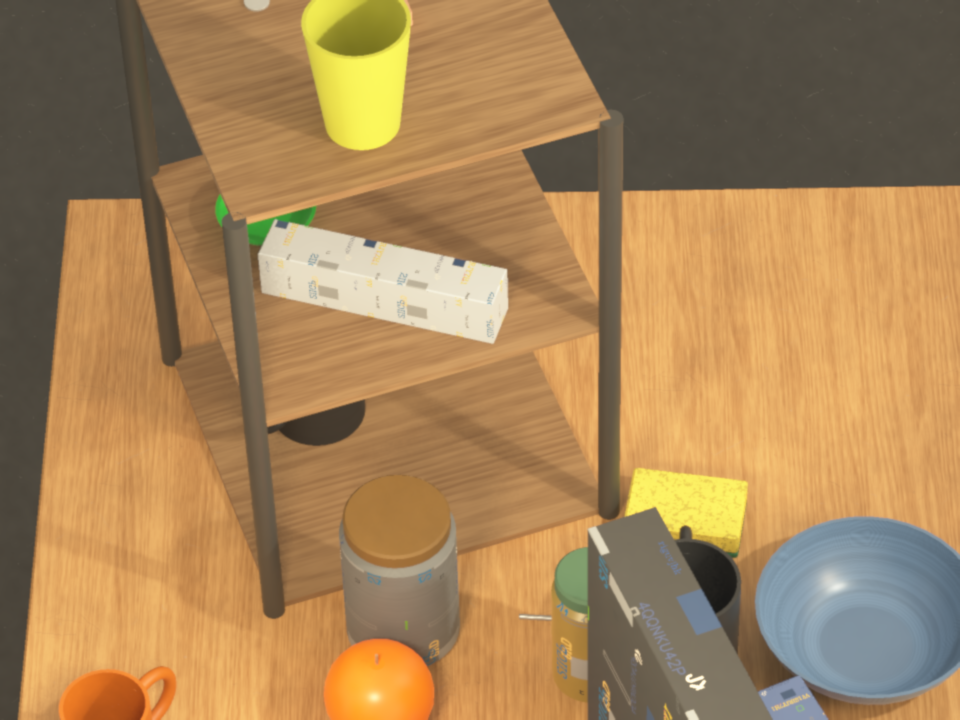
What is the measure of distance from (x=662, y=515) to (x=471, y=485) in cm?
16.1

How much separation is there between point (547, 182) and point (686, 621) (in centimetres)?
156.7

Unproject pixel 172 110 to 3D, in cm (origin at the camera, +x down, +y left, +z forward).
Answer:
(-27.8, 34.3, 425.9)

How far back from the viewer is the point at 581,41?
431.7 cm

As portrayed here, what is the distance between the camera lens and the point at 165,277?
121.68 inches

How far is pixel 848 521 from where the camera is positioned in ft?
9.79

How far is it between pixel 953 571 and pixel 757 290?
1.187 ft

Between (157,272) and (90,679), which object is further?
(157,272)

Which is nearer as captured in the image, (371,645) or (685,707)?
(685,707)

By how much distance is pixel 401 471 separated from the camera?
10.119 ft

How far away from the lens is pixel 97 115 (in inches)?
167.58

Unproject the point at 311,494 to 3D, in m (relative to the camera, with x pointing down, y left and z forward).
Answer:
(0.108, 0.136, 3.071)

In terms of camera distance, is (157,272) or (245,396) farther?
(157,272)

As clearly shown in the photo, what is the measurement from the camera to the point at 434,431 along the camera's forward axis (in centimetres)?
311.1

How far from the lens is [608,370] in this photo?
291.8cm

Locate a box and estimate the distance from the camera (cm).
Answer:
(383, 281), 286.3 cm

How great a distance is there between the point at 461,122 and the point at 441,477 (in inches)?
17.44

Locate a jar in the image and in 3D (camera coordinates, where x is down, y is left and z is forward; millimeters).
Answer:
[400,566], at (155, 60, 2861)

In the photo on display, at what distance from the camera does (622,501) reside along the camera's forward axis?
3.07 m
